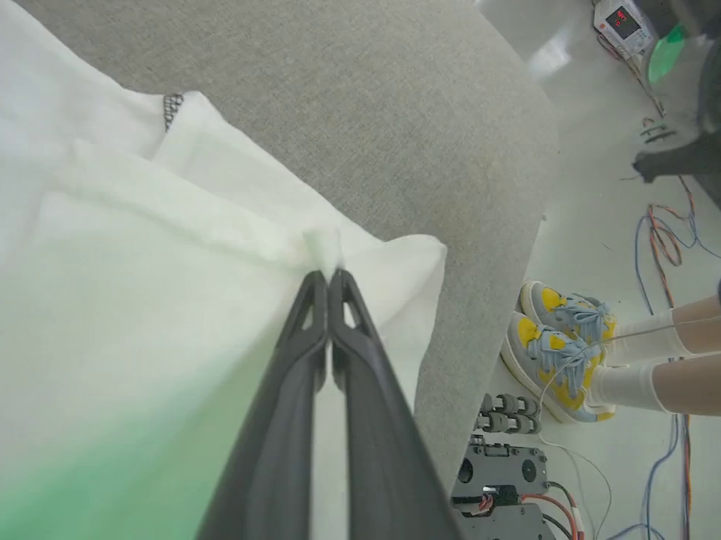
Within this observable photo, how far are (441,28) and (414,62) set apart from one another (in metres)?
0.06

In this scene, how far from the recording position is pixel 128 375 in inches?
5.40

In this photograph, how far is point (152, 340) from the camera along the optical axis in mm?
144

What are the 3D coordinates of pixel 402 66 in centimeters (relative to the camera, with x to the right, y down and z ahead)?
(2.7, -13.3, 24.0)

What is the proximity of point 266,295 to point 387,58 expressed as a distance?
0.17 meters

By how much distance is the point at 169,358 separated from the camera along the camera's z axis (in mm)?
145

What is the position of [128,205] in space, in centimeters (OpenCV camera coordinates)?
(-9.6, -2.7, 14.1)

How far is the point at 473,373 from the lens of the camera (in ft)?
0.69

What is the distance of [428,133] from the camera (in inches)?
9.29

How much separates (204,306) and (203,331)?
0.01 metres

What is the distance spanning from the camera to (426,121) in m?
0.24

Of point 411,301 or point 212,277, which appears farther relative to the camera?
point 411,301

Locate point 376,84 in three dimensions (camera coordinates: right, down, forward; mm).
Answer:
(9, -112, 221)

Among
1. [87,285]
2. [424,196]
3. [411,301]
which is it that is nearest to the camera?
[87,285]

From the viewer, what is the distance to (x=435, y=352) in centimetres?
19.8

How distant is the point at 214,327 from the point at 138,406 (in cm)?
4.1

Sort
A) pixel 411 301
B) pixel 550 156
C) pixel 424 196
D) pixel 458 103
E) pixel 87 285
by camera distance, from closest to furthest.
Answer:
pixel 87 285
pixel 411 301
pixel 424 196
pixel 458 103
pixel 550 156

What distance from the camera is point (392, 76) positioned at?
0.759ft

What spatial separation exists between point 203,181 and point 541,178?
26.2cm

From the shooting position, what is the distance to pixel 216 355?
0.494 ft

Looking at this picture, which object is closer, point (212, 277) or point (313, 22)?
point (212, 277)

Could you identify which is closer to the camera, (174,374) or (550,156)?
(174,374)

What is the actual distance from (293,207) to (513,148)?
19.8 cm
